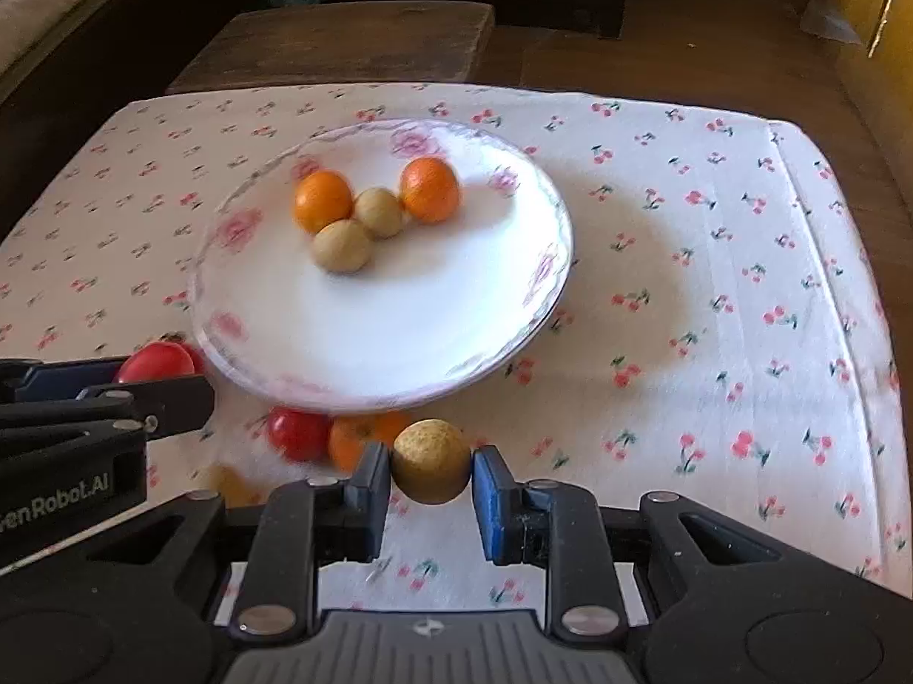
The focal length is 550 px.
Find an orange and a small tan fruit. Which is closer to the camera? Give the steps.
Orange: at (428, 190), depth ≈ 27.1 cm
Small tan fruit: at (432, 457), depth ≈ 13.9 cm
Compare the depths: 13.9 < 27.1
Closer: small tan fruit
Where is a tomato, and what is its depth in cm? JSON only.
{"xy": [297, 434], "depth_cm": 21.8}
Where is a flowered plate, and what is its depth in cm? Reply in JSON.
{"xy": [445, 300], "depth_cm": 26.4}
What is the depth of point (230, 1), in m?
0.636
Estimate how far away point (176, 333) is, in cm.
27.4
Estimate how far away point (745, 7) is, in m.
0.922
